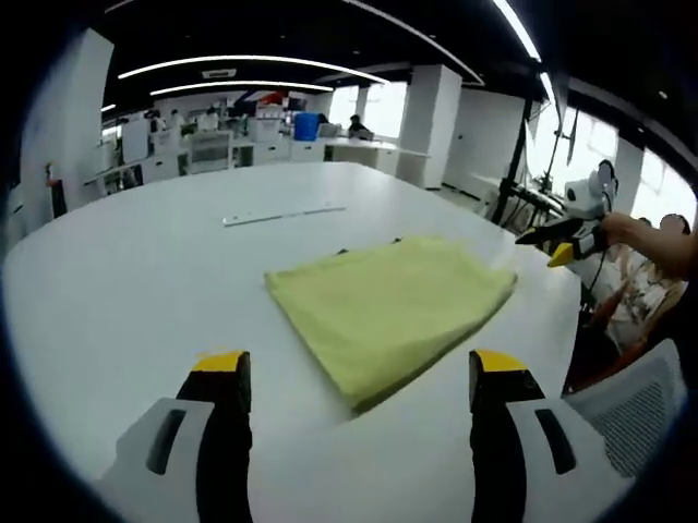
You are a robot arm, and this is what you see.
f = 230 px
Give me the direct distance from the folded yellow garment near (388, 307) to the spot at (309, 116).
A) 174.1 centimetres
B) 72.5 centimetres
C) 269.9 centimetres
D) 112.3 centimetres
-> C)
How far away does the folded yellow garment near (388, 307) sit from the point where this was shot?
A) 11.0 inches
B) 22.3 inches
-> A)
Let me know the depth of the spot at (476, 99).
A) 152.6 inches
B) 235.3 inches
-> A)
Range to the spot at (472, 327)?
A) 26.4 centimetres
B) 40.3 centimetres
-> A)
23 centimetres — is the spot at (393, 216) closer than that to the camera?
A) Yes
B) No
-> B)
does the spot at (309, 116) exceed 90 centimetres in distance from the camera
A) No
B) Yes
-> B)
